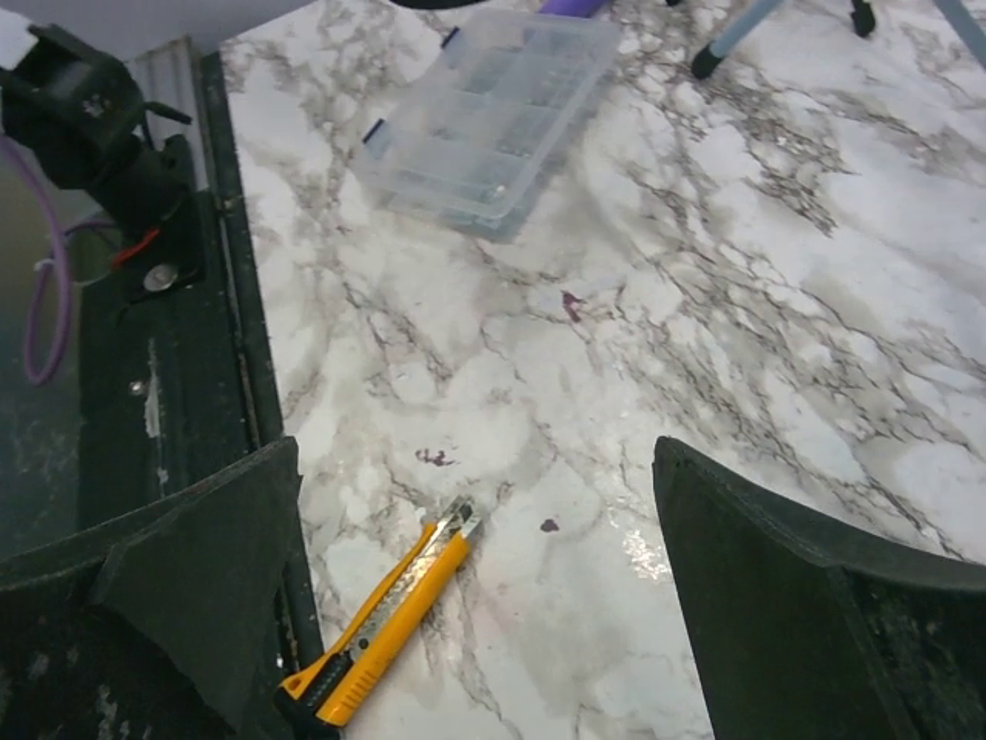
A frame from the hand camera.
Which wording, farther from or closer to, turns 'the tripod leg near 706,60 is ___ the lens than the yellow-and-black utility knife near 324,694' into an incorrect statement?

closer to

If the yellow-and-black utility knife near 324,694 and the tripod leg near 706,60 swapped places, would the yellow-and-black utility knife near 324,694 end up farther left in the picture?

no

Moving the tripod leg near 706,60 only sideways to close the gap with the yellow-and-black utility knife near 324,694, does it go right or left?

left

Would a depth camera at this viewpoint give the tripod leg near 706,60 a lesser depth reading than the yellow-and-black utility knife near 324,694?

no

